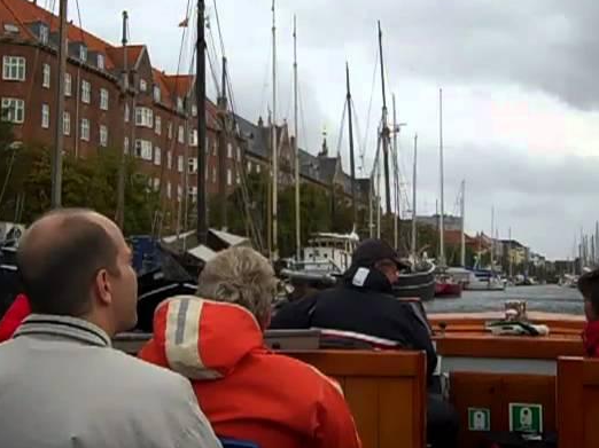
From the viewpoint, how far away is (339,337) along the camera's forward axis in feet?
13.6

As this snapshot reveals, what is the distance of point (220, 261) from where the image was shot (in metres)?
2.93

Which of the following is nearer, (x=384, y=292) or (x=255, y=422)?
(x=255, y=422)

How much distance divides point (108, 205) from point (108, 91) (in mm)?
30282

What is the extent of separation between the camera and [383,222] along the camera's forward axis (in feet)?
184

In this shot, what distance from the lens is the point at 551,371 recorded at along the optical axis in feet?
16.0

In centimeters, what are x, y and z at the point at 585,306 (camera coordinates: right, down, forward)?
(131, 38, 418)

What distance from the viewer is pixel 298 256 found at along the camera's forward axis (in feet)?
136

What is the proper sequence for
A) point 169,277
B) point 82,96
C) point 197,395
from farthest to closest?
point 82,96 > point 169,277 > point 197,395

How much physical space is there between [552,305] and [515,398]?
4172cm

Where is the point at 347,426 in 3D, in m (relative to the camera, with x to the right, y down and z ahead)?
(0.14, 0.59, 2.65)

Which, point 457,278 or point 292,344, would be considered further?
point 457,278

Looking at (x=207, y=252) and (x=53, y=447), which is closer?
(x=53, y=447)

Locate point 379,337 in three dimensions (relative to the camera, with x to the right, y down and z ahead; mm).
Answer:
(366, 522, 4177)

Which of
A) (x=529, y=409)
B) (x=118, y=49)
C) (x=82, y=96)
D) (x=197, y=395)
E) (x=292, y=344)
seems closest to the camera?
(x=197, y=395)

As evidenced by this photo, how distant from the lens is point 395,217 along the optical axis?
173ft

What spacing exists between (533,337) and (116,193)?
39.2 m

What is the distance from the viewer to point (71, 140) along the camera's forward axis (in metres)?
64.7

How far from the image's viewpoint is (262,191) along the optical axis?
2306 inches

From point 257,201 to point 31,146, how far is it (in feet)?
53.1

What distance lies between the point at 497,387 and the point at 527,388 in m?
0.16

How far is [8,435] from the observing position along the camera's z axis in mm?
1662

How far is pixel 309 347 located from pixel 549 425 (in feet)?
5.48
